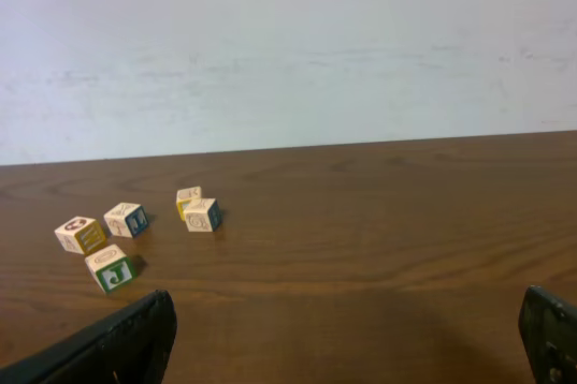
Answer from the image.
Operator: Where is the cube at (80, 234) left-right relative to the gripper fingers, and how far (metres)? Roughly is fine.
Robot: left: 0.29 m
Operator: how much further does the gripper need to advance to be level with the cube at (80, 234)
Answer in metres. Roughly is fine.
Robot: ~0.25 m
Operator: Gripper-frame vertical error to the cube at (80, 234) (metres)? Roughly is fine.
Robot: down: 0.13 m
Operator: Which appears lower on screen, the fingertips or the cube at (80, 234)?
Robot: the fingertips
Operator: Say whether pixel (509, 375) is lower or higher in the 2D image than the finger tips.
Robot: lower
